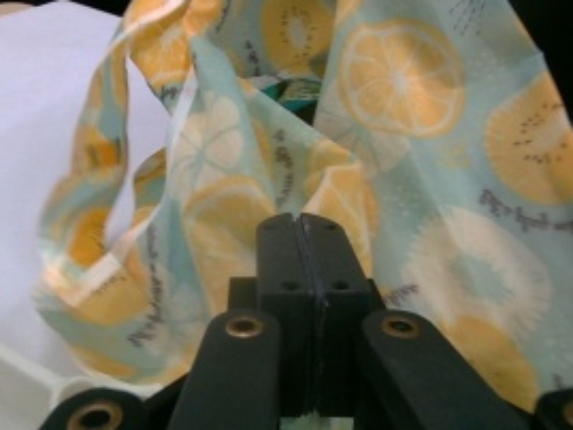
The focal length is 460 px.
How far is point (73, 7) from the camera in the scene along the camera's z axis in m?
0.51

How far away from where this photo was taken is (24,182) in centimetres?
26.8

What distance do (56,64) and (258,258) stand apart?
384 mm

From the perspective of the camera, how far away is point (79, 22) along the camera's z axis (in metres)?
0.47

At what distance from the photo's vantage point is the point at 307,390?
80 millimetres

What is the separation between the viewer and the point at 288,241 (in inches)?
3.86

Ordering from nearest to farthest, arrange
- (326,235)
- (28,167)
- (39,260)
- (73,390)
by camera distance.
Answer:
(326,235) < (73,390) < (39,260) < (28,167)

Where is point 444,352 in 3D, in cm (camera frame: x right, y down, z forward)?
(2.2, 2.0, 6.7)

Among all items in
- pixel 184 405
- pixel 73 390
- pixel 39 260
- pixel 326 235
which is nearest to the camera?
pixel 184 405

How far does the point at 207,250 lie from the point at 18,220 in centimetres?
17.7

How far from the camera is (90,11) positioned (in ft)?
1.65

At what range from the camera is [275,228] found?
0.11 meters

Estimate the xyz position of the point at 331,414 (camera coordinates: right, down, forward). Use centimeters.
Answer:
(0.8, 3.5, 8.1)

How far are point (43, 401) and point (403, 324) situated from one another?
0.13 m

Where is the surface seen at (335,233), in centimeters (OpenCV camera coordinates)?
(1.0, 0.4, 10.2)

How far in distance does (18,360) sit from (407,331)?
0.13 m

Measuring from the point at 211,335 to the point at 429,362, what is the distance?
0.03 meters

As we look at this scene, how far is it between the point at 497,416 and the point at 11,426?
0.17 meters

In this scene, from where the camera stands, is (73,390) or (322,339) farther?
(73,390)

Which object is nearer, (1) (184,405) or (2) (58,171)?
(1) (184,405)

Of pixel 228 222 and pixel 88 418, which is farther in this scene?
pixel 228 222

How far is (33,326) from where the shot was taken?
196mm

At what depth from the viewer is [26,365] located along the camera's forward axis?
0.14 m
